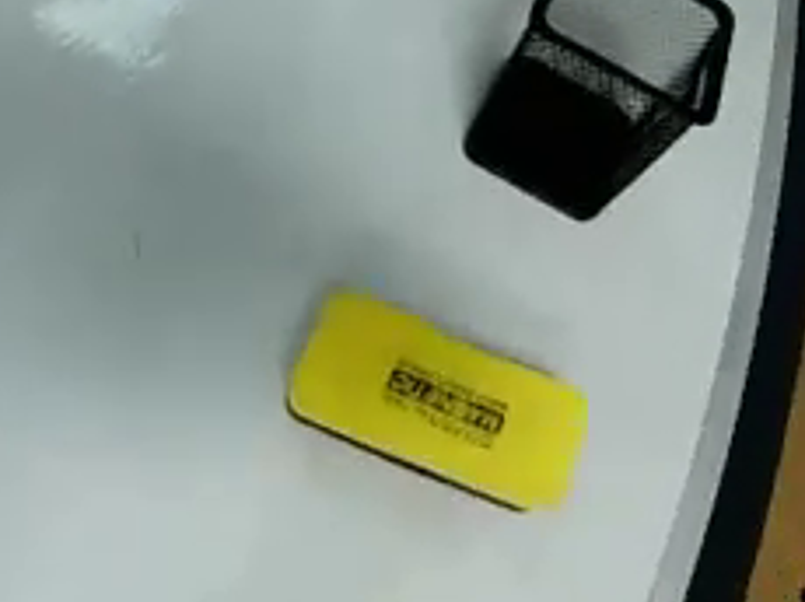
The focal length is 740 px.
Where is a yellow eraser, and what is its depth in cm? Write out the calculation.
Pixel: (390, 383)
Endpoints: (306, 347), (575, 458)
Apparent size = √((575 - 306)² + (458 - 347)²) = 291 px
Actual size ≈ 10.9 cm
Depth = focal length · actual size / apparent size = 740 · 10.9 / 291 = 27.7 cm
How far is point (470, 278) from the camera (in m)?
0.315
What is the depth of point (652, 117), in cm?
26.0
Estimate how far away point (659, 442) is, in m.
0.304
